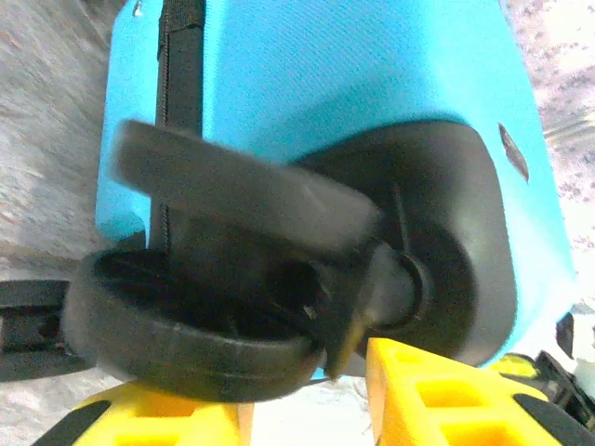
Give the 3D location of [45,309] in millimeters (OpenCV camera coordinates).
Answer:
(-129, 43, 181)

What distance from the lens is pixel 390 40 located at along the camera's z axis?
0.12 m

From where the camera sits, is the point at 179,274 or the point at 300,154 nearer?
the point at 179,274

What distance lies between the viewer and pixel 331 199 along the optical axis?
2.68 inches

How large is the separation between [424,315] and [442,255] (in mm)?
19

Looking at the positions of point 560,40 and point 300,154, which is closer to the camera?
point 300,154

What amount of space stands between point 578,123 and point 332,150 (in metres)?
0.88

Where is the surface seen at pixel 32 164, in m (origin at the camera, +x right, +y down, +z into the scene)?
(-0.164, -0.036, 0.219)

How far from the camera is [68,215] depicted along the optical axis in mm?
227

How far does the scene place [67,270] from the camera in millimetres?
220

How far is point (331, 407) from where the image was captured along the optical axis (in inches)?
13.98

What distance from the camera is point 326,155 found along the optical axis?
4.65 inches

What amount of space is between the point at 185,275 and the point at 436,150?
0.08m

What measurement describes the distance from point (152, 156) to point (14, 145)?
20.8 centimetres

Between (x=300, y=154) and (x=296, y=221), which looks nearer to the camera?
(x=296, y=221)

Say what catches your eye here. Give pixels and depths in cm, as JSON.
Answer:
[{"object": "black wheel", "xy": [186, 344], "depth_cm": 6.0}]

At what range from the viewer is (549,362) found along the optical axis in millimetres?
327

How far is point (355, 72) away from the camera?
11.8cm
